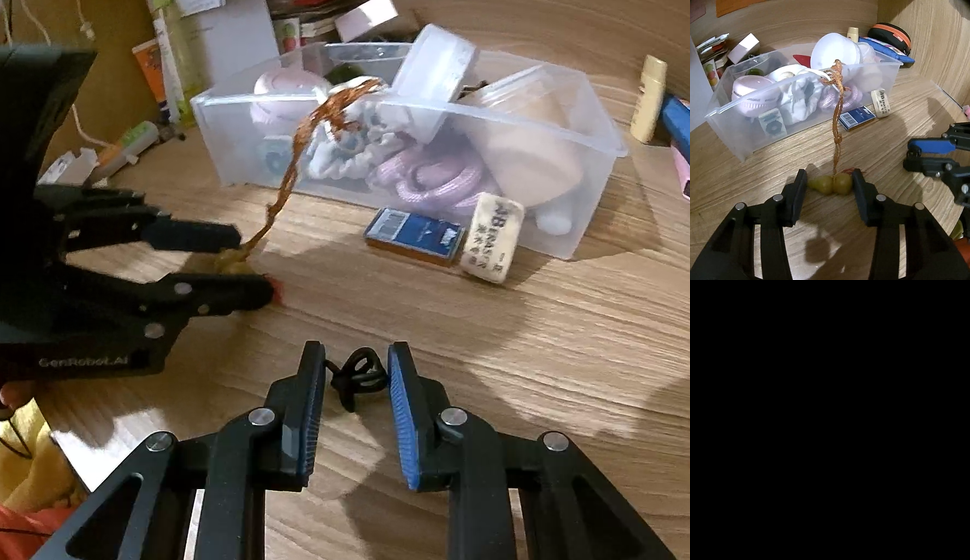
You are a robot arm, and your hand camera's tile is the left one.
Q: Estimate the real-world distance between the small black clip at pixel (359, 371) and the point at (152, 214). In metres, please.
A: 0.135m
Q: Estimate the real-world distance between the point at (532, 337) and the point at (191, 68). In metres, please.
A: 0.453m
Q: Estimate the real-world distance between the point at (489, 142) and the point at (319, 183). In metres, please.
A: 0.112m
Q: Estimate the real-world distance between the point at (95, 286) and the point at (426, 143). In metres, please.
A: 0.156m
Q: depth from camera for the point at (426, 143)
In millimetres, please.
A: 149mm
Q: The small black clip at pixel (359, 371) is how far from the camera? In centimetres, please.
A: 12.2cm
